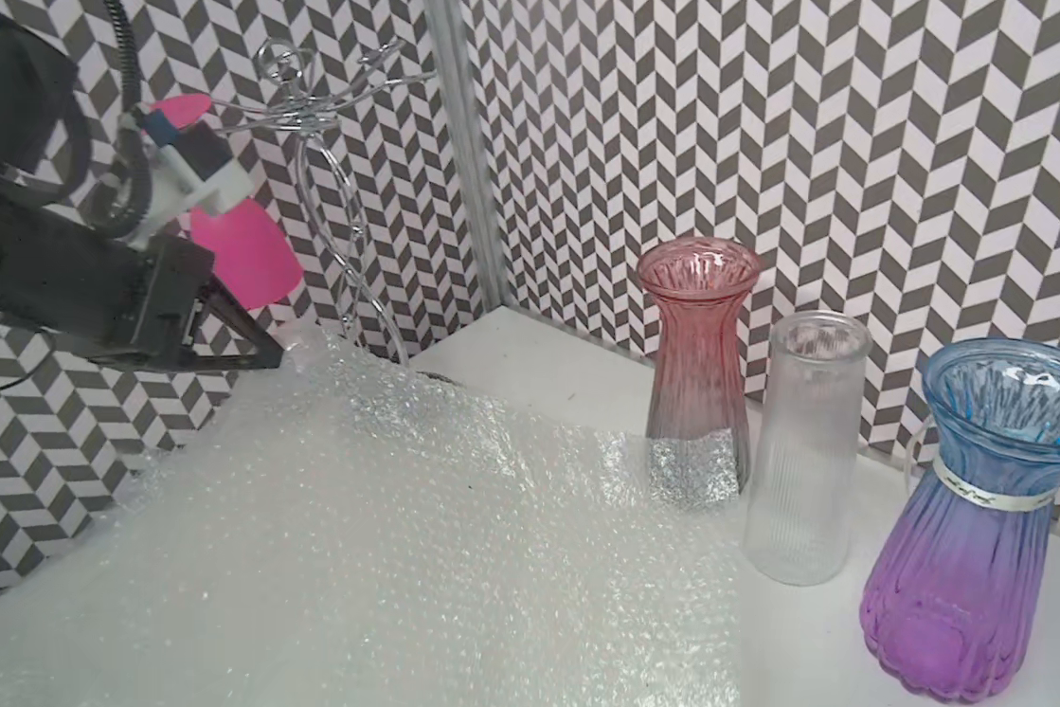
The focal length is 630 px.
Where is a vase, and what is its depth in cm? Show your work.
Location: (1030, 414)
Opposite edges: (896, 678), (1053, 347)
Span in pixels = √((1053 − 896)² + (678 − 347)²) = 366 px
Physical span ≈ 21.5 cm
Depth = focal length × physical span / span in pixels = 630 × 21.5 / 366 = 37.0 cm
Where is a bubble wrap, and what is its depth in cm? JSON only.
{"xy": [404, 580], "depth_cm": 54.1}
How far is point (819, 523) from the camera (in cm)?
48.2
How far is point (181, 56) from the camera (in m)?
0.607
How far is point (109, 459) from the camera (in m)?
0.667
